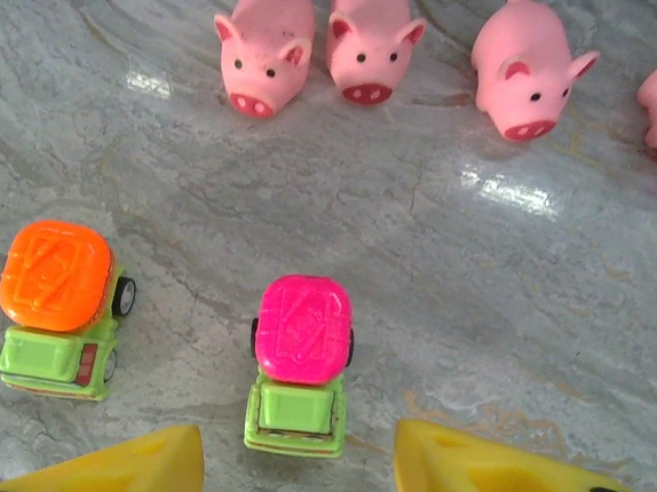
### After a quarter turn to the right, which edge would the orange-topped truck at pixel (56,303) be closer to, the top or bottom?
top

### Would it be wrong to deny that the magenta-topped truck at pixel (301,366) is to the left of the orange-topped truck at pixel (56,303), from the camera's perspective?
no

